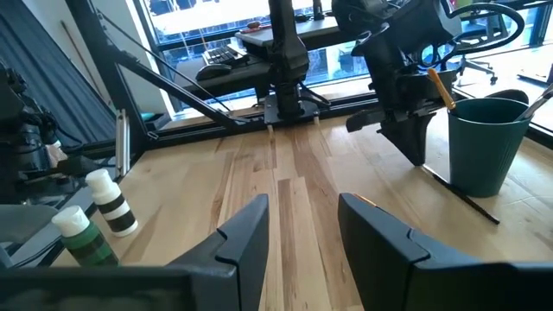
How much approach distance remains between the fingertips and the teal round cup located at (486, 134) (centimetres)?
Estimated 19.7 cm.
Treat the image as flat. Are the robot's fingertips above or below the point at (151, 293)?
The robot's fingertips appear above the point at (151, 293) in the image.
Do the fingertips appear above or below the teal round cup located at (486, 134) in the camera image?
The fingertips appear below the teal round cup located at (486, 134) in the camera image.
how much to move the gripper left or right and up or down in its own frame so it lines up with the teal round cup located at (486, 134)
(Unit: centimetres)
Shift 21.3 cm to the right and 3.0 cm down.
